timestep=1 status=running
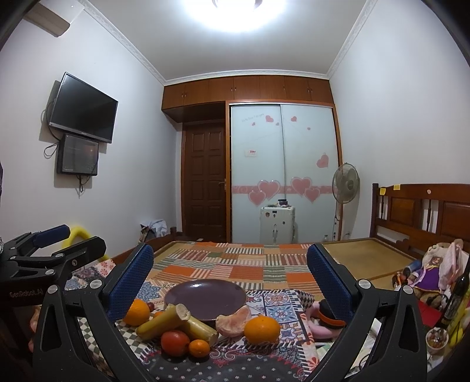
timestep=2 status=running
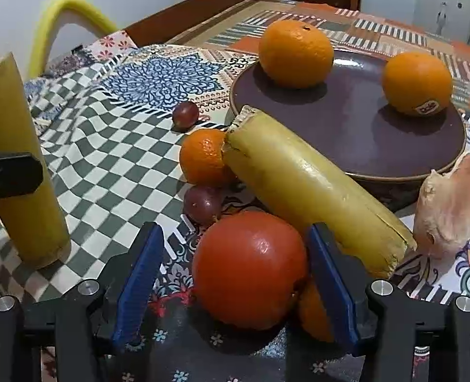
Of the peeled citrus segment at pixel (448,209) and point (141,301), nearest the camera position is point (141,301).
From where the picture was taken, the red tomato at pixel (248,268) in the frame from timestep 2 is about 0.10 m away.
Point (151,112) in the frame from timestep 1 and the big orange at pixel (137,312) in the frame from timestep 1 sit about 2.51 m from each other.
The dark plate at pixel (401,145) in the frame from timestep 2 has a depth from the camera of 0.20 m.
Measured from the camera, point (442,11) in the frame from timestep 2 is 1.10 m away.
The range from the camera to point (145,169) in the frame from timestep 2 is 0.20 m.
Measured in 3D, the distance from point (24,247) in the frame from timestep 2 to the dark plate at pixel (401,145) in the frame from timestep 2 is 0.25 m.
